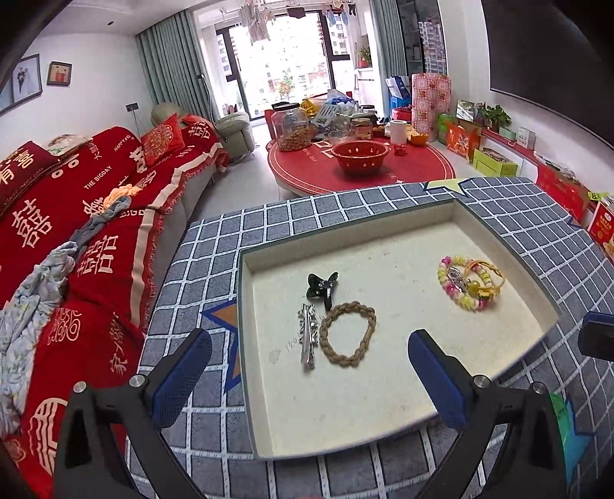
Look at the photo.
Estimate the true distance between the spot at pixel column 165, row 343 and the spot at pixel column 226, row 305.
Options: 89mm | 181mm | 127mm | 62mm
89mm
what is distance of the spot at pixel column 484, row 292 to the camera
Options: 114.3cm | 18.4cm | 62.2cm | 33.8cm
18.4cm
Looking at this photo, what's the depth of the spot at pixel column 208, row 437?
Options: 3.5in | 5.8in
5.8in
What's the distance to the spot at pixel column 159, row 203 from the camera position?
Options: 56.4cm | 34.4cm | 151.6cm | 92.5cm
92.5cm
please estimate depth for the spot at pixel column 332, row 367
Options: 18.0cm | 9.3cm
18.0cm
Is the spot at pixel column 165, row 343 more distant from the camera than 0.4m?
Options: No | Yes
No
